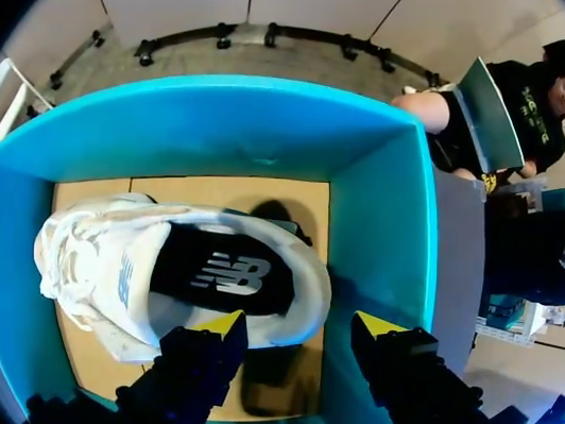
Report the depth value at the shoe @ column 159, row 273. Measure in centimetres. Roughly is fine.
15 cm

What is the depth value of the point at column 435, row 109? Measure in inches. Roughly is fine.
24 in

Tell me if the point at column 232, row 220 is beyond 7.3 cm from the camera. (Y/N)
Y

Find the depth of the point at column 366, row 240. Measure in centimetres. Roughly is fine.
15 cm

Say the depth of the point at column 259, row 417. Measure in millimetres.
181 mm

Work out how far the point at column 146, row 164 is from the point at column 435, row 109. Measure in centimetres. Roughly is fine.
85 cm

